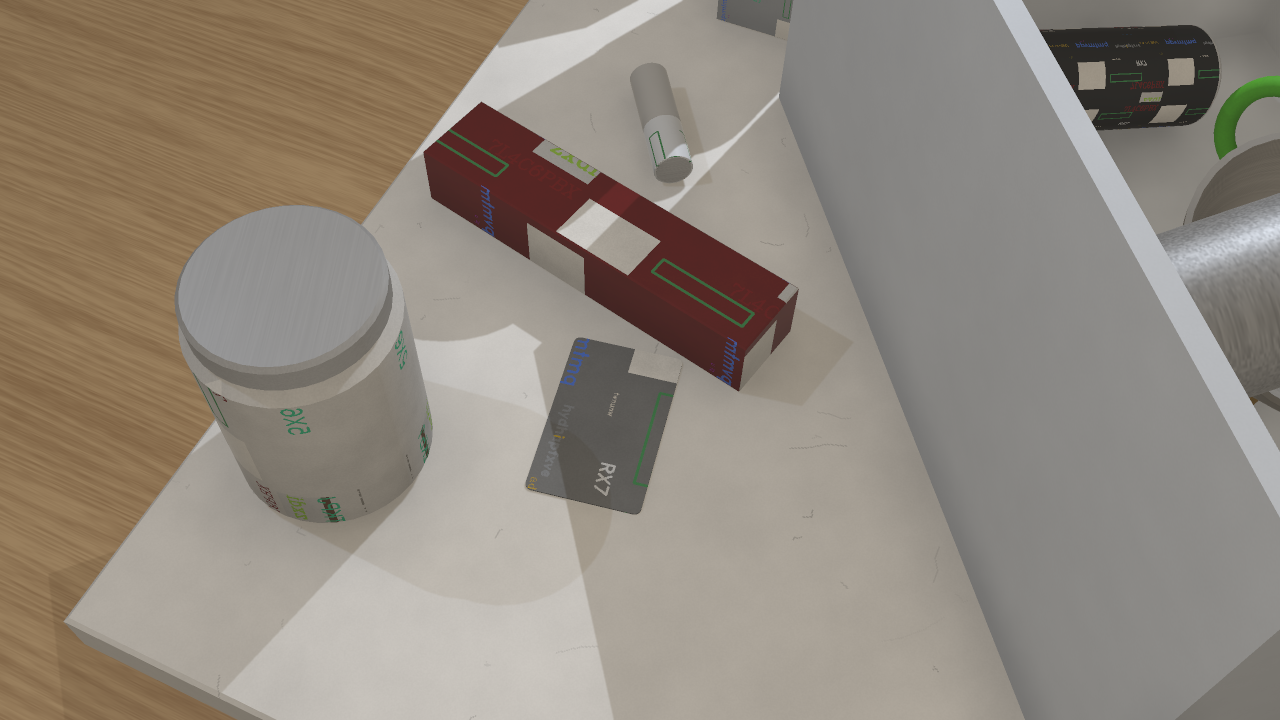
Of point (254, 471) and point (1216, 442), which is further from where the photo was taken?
point (254, 471)

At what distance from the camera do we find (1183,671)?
1.291 feet

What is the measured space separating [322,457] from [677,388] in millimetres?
176

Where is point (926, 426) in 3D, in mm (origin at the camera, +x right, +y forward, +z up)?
(129, 578, -30)

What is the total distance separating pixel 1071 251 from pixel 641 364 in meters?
0.247

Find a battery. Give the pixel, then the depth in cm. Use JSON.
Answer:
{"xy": [661, 123], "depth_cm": 67.6}

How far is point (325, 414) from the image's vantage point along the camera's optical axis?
19.32 inches

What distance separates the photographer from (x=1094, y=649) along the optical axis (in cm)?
45.1

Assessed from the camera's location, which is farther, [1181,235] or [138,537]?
[138,537]

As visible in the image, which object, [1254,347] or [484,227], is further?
[484,227]

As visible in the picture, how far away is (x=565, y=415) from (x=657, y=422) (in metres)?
0.043

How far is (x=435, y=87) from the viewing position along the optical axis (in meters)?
1.557

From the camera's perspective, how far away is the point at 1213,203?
0.576 meters

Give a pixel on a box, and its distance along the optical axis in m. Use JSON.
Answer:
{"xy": [612, 244], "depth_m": 0.611}

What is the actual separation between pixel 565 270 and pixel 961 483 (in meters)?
0.217

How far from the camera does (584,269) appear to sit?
0.621m

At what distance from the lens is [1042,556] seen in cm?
48.0

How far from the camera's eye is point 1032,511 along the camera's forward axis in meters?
0.482

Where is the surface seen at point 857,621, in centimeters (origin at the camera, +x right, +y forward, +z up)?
(9.3, 54.7, -11.2)
